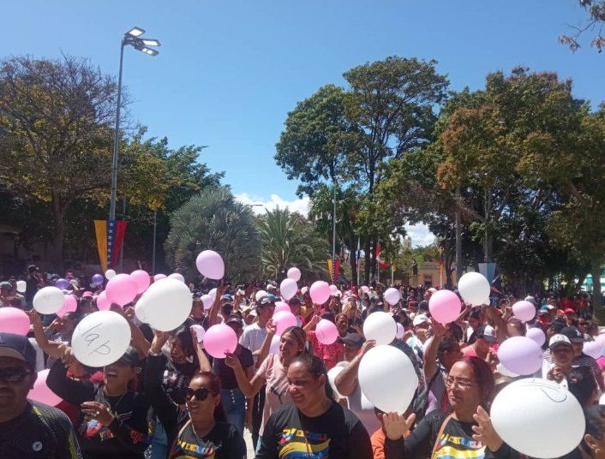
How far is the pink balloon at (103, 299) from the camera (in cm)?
563.5
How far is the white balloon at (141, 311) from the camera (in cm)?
415.8
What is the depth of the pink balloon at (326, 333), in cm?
500.0
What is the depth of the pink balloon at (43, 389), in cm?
315.0
